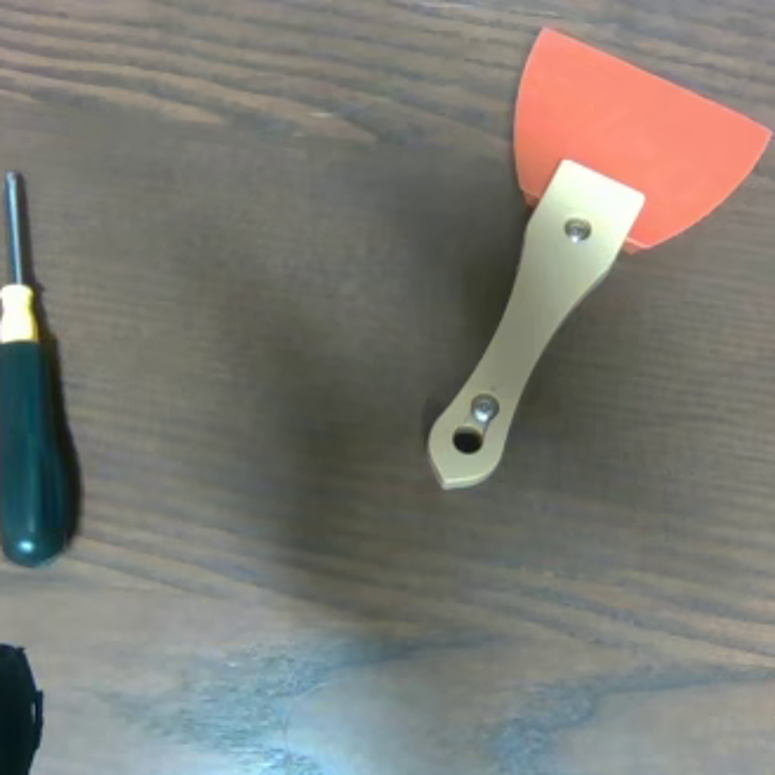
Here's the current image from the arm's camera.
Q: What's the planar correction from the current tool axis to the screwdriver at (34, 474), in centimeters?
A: 12.4cm left, then 5.3cm down
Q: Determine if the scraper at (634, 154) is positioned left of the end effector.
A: nope
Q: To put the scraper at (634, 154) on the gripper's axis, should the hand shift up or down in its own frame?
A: up
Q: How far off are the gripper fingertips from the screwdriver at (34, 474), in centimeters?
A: 19.9cm
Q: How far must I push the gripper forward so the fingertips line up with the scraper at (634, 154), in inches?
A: 9.2in
